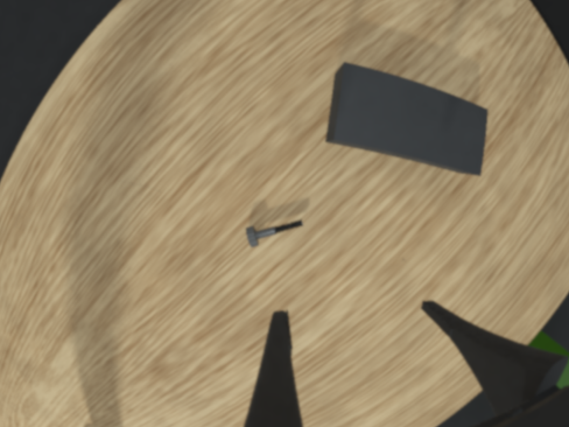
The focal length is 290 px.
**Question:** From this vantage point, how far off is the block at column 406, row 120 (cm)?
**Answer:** 16.3 cm

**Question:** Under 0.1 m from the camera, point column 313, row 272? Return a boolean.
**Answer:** false

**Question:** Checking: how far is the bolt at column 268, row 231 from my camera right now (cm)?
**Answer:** 19.1 cm

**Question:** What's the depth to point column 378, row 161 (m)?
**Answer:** 0.195 m

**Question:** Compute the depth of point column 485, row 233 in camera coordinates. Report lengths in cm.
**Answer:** 21.1 cm

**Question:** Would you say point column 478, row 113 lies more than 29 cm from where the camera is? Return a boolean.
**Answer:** false

